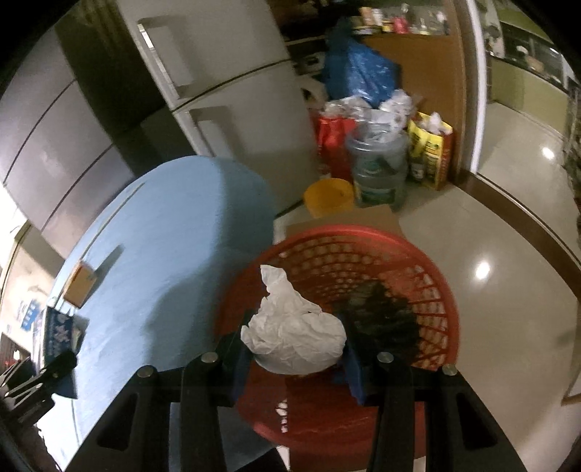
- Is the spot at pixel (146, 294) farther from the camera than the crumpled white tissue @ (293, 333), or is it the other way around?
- the spot at pixel (146, 294)
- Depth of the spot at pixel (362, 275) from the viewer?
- 288 millimetres
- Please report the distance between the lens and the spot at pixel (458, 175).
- 889 millimetres
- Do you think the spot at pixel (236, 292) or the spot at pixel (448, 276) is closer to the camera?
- the spot at pixel (236, 292)
